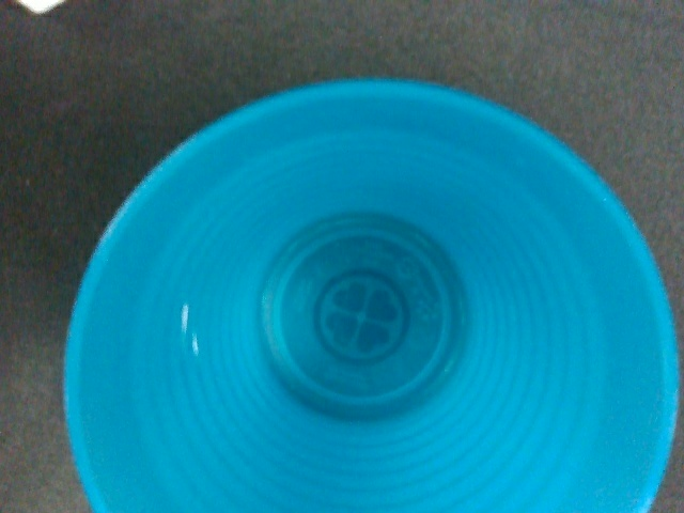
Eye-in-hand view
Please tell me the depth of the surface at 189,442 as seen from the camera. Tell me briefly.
Estimated at 10.6 centimeters.
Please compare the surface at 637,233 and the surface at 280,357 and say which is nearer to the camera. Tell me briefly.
The surface at 637,233 is in front.
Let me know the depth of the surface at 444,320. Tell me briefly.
I'd estimate 16.1 centimeters.
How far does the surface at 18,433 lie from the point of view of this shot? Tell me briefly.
It's roughly 16.6 centimeters from the lens.
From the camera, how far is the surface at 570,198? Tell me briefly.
Estimated at 8.4 centimeters.
